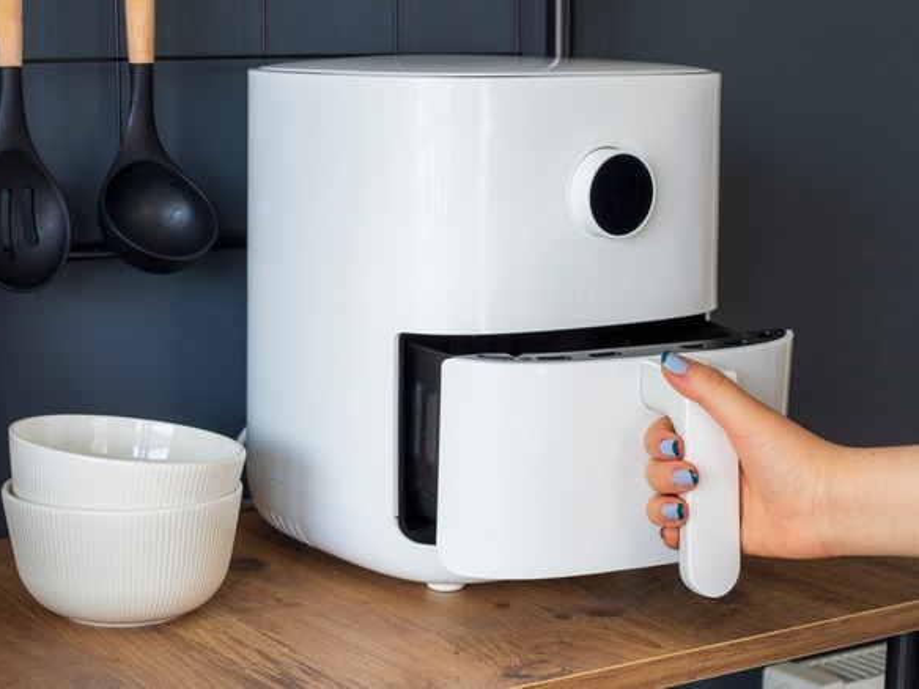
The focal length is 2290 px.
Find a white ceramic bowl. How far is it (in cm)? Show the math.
Position in the image: (123, 557)
Endpoints: (16, 557), (230, 557)
Apparent size = 230 − 16 = 214 px
Real size ≈ 12.1 cm
Depth = focal length × real size / apparent size = 2290 × 12.1 / 214 = 129.5 cm
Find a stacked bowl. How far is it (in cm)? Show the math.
Position in the image: (121, 516)
Endpoints: (2, 497), (235, 532)
Apparent size = √((235 − 2)² + (532 − 497)²) = 236 px
Real size ≈ 13.4 cm
Depth = focal length × real size / apparent size = 2290 × 13.4 / 236 = 130.0 cm
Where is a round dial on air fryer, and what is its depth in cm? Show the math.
Position in the image: (612, 192)
Endpoints: (611, 236), (614, 148)
Apparent size = √((614 − 611)² + (236 − 148)²) = 88 px
Real size ≈ 5.0 cm
Depth = focal length × real size / apparent size = 2290 × 5.0 / 88 = 130.1 cm
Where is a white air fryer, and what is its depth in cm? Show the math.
Position in the image: (488, 312)
Endpoints: (417, 57), (559, 576)
Apparent size = √((559 − 417)² + (576 − 57)²) = 538 px
Real size ≈ 30.9 cm
Depth = focal length × real size / apparent size = 2290 × 30.9 / 538 = 131.5 cm
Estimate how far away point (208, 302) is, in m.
1.559
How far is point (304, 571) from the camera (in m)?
1.416
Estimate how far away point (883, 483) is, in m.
1.304
